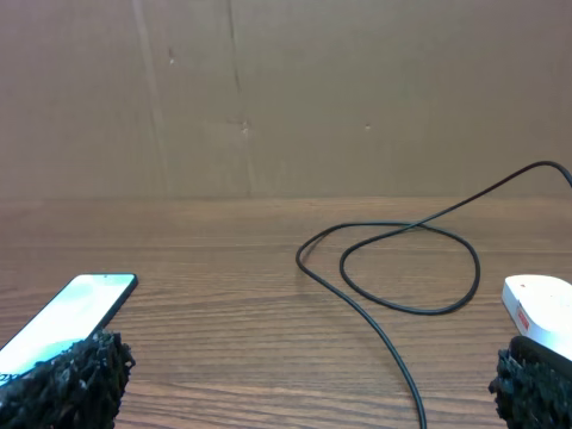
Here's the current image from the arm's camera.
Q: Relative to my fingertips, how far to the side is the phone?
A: left by 24.2 cm
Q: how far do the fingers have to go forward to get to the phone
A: 24.0 cm
